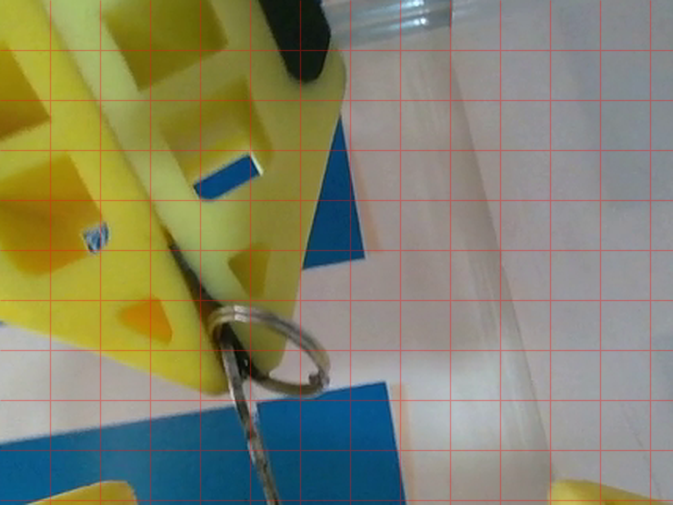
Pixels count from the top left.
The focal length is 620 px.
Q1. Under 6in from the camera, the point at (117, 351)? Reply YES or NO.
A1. YES

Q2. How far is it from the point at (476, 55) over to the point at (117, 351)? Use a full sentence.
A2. The distance separating the point at (476, 55) and the point at (117, 351) is roughly 20.5in.

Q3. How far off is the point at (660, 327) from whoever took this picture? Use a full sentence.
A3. The depth of the point at (660, 327) is 10.3in.

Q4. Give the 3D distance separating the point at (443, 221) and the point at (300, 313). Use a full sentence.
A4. A string stretched from the point at (443, 221) to the point at (300, 313) would measure 6.7in.

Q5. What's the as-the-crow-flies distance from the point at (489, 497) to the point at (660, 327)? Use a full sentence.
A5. Going straight from the point at (489, 497) to the point at (660, 327) covers 12.7in.

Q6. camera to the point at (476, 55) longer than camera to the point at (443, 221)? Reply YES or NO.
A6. NO

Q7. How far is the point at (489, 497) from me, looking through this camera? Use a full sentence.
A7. The point at (489, 497) sits 20.9in from the camera.

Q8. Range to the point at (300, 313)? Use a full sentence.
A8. Looking through the camera, the point at (300, 313) is about 24.3in away.

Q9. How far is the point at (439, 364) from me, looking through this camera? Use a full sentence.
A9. Relative to the camera, the point at (439, 364) sits at a depth of 22.7in.

